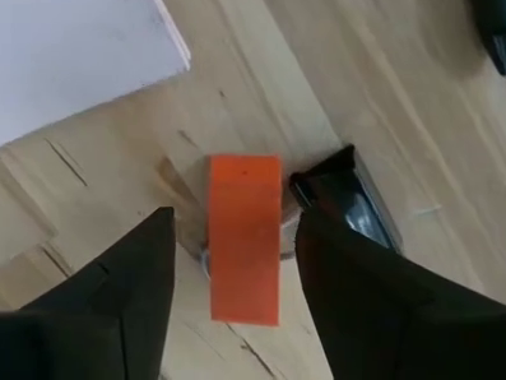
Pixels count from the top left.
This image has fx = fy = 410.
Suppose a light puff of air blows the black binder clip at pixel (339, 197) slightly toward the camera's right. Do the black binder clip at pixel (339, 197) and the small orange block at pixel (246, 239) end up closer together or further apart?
further apart
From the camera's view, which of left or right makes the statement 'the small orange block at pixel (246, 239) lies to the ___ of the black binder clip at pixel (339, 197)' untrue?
right
